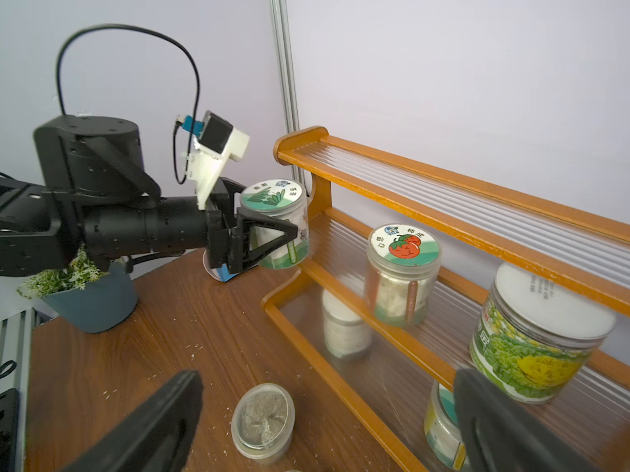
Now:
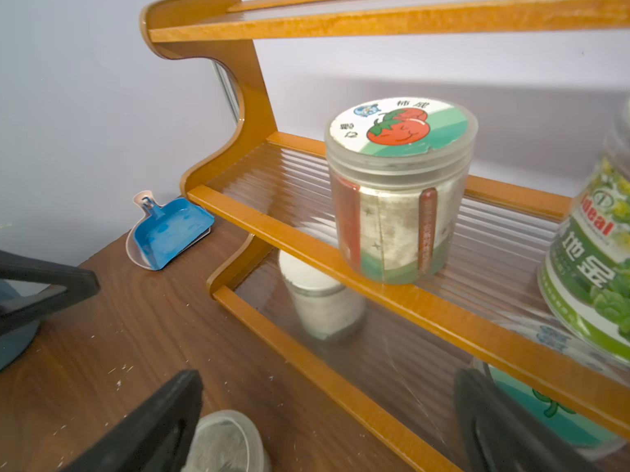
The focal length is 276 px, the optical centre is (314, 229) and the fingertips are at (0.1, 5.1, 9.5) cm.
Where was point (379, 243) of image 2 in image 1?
[386, 302]
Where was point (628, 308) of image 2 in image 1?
[494, 358]
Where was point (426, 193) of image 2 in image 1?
[412, 283]
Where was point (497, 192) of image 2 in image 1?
[456, 281]
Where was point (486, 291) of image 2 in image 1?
[440, 341]
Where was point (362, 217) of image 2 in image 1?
[379, 286]
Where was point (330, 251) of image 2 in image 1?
[357, 298]
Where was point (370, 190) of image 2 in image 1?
[385, 275]
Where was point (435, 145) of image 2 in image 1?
[419, 262]
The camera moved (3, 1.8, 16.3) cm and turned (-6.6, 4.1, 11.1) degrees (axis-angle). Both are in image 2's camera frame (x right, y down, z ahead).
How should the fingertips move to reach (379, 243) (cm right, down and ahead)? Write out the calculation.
Same point in image 1: (386, 302)
Lens distortion: small, but non-square pixels can throw off triangulation
Depth ≈ 16.7 cm
Right of the camera = (x - centre x) * depth / focal length = (379 - 314) * 16.7 / 276 = 3.9 cm
Down from the camera = (y - centre y) * depth / focal length = (243 - 229) * 16.7 / 276 = 0.8 cm
From the fingertips = (right, down, depth) - fingertips = (3.9, 0.8, 16.7) - (0.1, 5.1, 9.5) = (3.8, -4.3, 7.2) cm
Between the fingers? no
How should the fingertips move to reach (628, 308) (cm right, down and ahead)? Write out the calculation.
Same point in image 1: (494, 358)
Lens distortion: small
With the camera's turn undone = (494, 358) rotated by (6.6, -4.1, -11.1) degrees = (478, 285)
Parallax in x = 478 - 628 = -150 px
Pixels from centre = 478 - 314 = 164 px
Depth = (focal length * move right - pixels from centre * move ahead) / parallax = (276 * 3 - 164 * 16.3) / (-150) = (828 - 2673.2) / (-150) = -1845.2 / (-150) = 12.3 cm
Right of the camera ≈ 14.0 cm
Down from the camera ≈ 3.3 cm
From the fingertips = (right, down, depth) - fingertips = (14.0, 3.3, 12.3) - (0.1, 5.1, 9.5) = (13.9, -1.8, 2.8) cm
Between the fingers? no
